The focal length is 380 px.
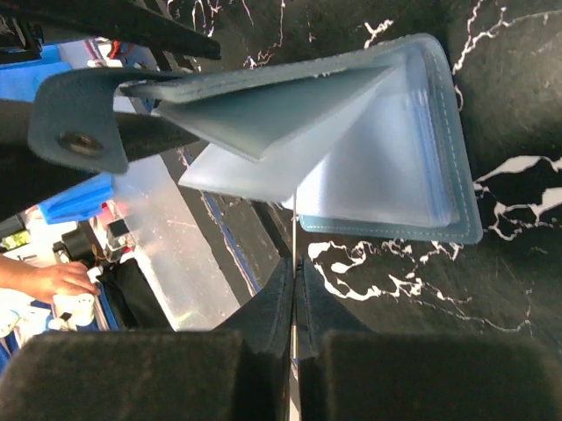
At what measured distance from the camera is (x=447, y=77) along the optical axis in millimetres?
122

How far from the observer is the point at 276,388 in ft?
0.17

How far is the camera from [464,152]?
0.13m

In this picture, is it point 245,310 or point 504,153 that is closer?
point 245,310

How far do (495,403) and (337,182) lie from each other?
0.486ft

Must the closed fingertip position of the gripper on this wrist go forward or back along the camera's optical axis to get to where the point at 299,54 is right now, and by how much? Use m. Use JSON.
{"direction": "forward", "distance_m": 0.028}

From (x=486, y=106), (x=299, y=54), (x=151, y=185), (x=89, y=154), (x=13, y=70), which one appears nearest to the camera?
(x=89, y=154)

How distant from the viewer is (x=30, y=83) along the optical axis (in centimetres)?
51.3

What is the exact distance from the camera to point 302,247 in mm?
244

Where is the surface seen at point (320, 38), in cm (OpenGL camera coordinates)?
(1.7, 7.4, -16.2)

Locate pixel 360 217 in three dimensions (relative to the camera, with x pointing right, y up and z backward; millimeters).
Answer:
(37, -3, -175)

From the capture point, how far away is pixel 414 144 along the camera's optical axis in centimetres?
13.6

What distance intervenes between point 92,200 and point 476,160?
649 millimetres

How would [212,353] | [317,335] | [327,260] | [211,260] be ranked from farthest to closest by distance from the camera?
[211,260] > [327,260] > [317,335] > [212,353]

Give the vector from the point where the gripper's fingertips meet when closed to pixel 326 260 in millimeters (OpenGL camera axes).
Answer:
(22, -9, -78)

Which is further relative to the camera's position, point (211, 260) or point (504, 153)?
point (211, 260)

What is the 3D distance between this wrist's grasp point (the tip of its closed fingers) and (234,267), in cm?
21.1

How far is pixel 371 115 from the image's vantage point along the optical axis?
14.5 cm

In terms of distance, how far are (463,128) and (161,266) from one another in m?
0.57

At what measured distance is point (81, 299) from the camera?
756 millimetres

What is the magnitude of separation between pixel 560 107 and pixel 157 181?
40.5 centimetres

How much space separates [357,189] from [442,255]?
4.5 cm

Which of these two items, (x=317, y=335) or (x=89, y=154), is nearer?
(x=317, y=335)

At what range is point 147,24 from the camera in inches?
4.14

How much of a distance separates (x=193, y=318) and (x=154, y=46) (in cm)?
52.9

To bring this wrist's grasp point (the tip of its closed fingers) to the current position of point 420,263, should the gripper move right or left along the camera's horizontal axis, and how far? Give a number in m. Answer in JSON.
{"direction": "right", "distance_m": 0.057}

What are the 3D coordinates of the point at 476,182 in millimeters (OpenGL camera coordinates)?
(69, 10, -131)
